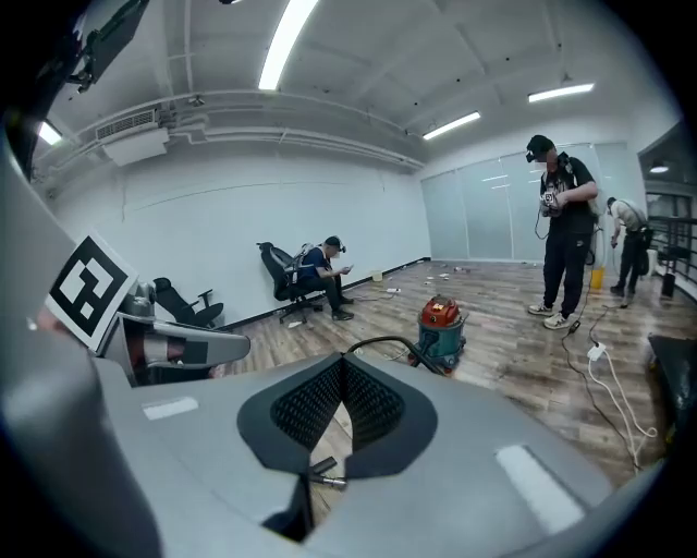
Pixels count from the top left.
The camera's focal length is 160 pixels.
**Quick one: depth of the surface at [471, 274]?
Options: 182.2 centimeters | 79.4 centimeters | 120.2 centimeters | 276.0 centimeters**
276.0 centimeters

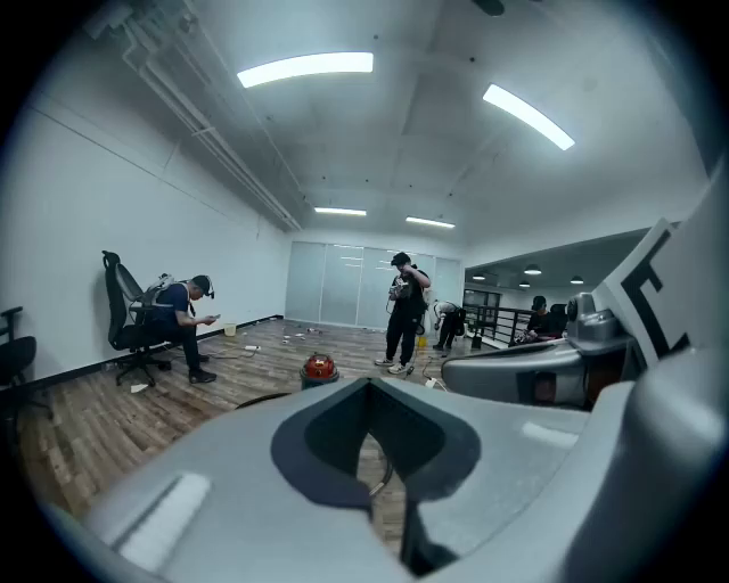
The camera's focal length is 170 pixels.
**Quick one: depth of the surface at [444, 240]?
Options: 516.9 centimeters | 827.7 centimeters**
516.9 centimeters

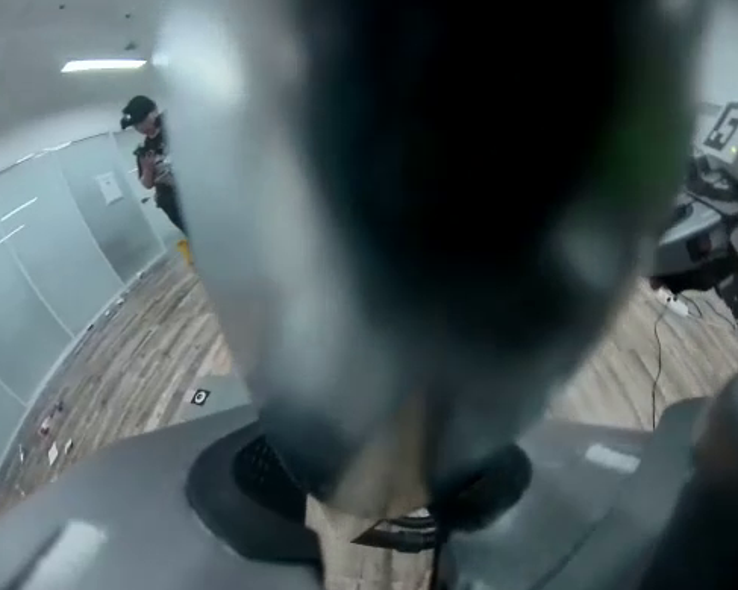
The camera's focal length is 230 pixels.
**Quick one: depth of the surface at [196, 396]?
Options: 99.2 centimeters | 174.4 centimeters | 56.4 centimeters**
99.2 centimeters

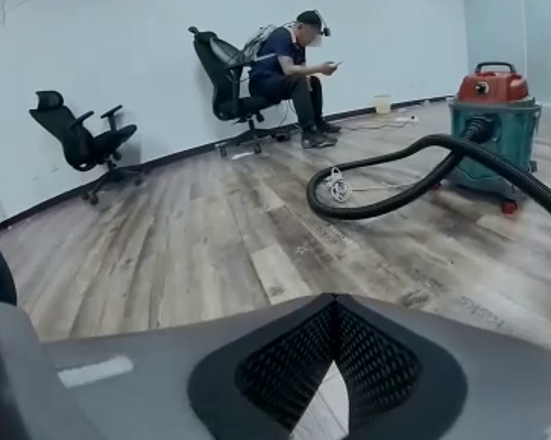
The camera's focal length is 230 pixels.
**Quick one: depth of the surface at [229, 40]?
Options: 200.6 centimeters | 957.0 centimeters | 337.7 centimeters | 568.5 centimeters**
200.6 centimeters

